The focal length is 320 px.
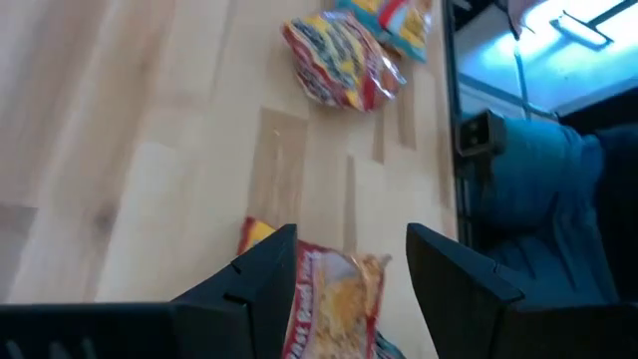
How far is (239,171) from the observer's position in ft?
0.874

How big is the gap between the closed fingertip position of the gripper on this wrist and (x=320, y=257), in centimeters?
12.7

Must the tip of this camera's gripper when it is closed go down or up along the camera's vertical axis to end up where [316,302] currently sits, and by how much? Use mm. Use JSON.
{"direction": "down", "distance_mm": 62}

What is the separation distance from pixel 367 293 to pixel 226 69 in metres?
0.222

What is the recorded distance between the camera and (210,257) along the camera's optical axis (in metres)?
0.238

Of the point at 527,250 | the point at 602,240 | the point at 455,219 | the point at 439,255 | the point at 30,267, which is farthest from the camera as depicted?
the point at 527,250

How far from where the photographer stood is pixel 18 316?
3.5cm

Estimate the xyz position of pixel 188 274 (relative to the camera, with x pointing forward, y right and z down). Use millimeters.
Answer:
(229, -95, 65)

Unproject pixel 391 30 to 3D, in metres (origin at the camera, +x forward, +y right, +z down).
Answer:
(0.352, 0.076, -0.167)

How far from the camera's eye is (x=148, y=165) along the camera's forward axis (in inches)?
9.31

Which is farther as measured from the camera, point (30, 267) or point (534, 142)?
point (534, 142)

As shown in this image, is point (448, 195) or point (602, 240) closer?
point (448, 195)

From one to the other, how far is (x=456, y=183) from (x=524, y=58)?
2474 mm

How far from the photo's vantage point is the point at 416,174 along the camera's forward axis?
0.354m

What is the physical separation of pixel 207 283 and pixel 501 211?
635 millimetres

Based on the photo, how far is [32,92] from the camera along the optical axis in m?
0.217

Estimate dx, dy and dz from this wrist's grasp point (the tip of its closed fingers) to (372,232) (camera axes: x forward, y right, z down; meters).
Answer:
(0.198, 0.038, 0.028)

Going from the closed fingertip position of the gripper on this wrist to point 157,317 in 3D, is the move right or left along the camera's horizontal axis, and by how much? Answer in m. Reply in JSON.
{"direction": "left", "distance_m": 0.028}

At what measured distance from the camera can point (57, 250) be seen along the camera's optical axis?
0.655ft

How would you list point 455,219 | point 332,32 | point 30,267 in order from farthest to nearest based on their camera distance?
point 455,219, point 332,32, point 30,267

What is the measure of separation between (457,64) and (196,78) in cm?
34.6

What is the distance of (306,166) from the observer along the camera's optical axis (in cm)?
29.6

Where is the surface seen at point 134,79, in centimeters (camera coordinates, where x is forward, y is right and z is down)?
(24.8, -14.6, -8.0)

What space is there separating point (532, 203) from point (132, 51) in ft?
2.124

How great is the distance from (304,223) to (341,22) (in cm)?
19.0

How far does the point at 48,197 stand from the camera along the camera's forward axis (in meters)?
0.205

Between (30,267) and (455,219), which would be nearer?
(30,267)
